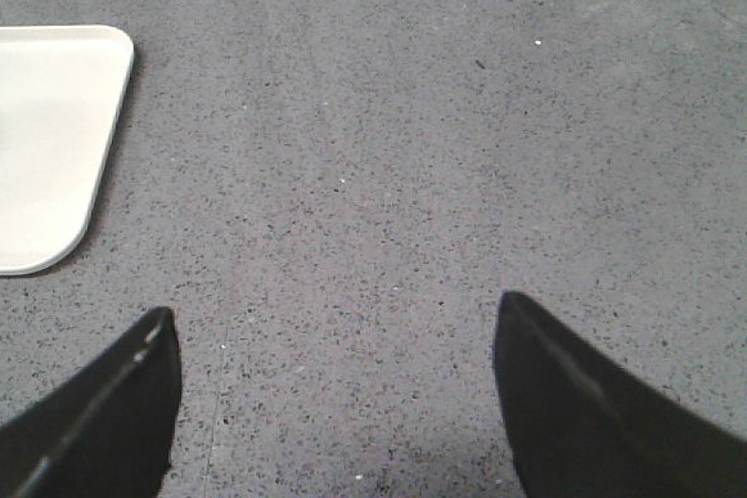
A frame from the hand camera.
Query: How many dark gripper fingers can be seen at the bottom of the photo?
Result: There are two dark gripper fingers.
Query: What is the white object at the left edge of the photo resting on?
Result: It is resting on a grey speckled surface.
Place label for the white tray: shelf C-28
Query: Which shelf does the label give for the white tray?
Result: Shelf C-28
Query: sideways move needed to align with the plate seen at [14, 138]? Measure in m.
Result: Should be 0.226m to the left.
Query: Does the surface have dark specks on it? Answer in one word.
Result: Yes
